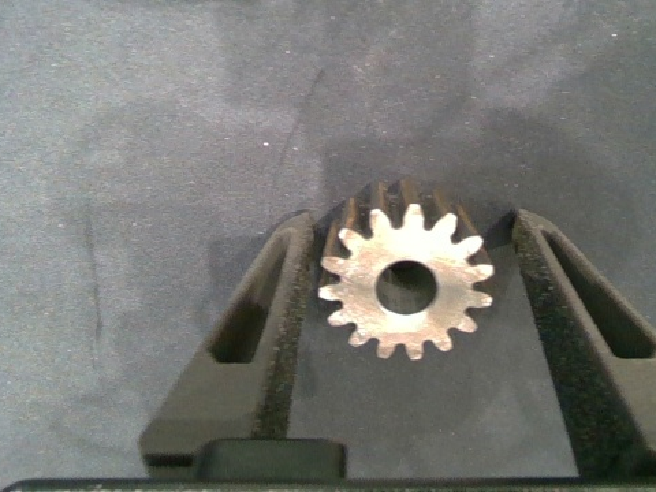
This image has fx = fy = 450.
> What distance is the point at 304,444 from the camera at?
Approximately 0.061 metres.
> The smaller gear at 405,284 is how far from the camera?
Approximately 0.115 metres.
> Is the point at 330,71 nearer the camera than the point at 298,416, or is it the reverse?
The point at 330,71.
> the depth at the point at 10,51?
Approximately 0.115 metres.
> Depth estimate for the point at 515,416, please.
Approximately 0.148 metres.
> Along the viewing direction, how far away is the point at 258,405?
Approximately 0.071 metres.
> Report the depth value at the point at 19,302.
Approximately 0.146 metres.
